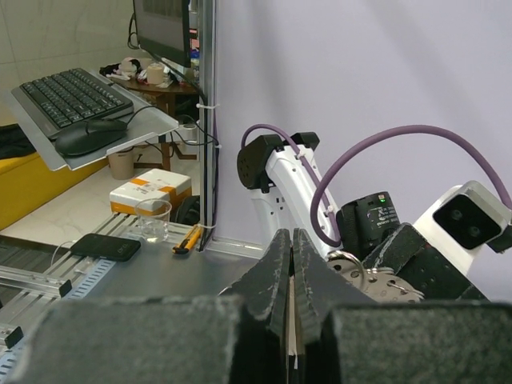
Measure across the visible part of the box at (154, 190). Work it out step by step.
Physical size ≈ 33.1 cm
Opposite edges: (110, 194), (190, 187)
Size in the image = √((190 − 110)² + (194 − 187)²) = 80 px
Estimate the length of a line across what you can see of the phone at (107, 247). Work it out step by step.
Physical size ≈ 15.7 cm
Opposite edges: (76, 243), (136, 251)
Size in the image = √((136 − 76)² + (251 − 243)²) = 61 px
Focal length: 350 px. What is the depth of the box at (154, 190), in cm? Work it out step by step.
Depth = focal length × physical size ÷ size in the image = 350 × 33.1 ÷ 80 = 144.8 cm
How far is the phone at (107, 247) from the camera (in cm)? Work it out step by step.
Depth = focal length × physical size ÷ size in the image = 350 × 15.7 ÷ 61 = 90.1 cm
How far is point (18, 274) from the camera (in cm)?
73.1
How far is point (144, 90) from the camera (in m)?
2.437
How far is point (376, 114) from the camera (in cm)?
74.5
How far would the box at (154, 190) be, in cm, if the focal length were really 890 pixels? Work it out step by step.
Depth = focal length × physical size ÷ size in the image = 890 × 33.1 ÷ 80 = 368.2 cm
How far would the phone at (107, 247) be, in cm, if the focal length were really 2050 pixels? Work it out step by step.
Depth = focal length × physical size ÷ size in the image = 2050 × 15.7 ÷ 61 = 527.6 cm
